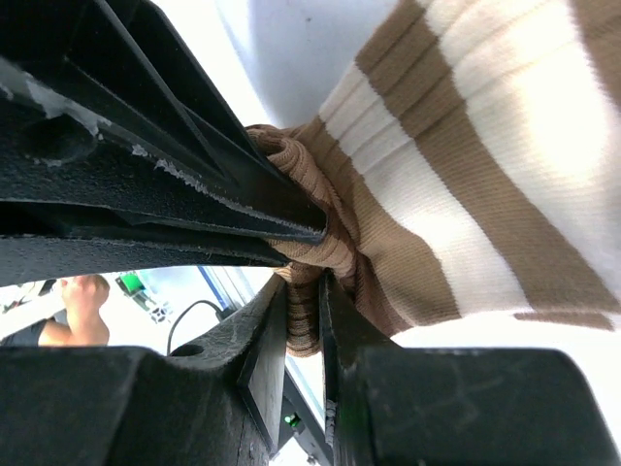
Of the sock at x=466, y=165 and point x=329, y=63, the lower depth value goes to the sock at x=466, y=165.
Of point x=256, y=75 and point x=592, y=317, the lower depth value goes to point x=592, y=317.
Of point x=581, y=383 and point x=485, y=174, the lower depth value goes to point x=581, y=383.
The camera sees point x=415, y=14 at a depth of 75 mm.
